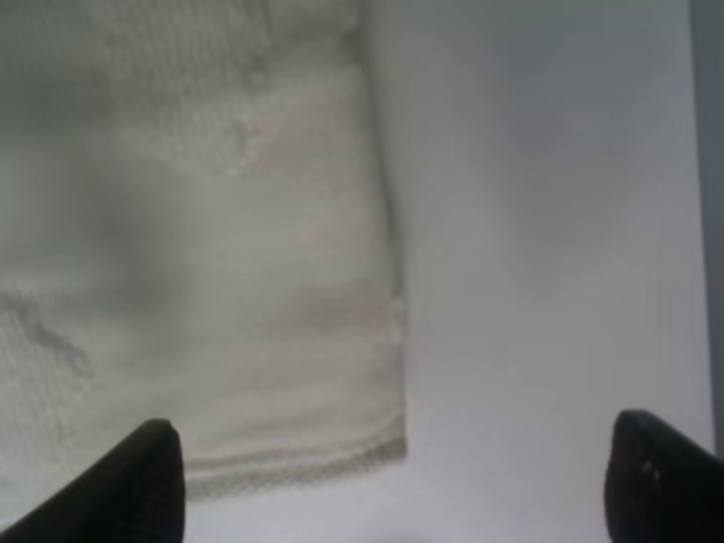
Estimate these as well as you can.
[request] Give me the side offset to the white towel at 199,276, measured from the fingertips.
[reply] 4.0 cm left.
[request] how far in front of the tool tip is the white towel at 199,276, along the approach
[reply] 3.5 cm.
